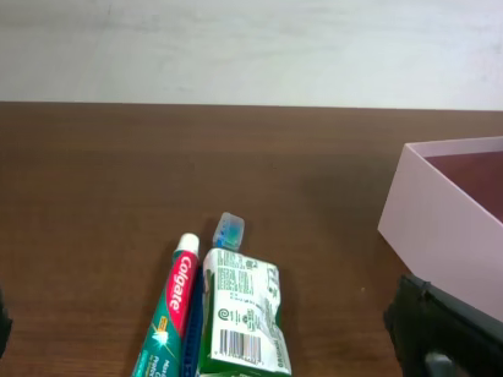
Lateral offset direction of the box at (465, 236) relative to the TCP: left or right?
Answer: right
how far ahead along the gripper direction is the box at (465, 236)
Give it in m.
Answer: 0.138
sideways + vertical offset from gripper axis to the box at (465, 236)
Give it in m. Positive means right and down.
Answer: [0.172, 0.087]
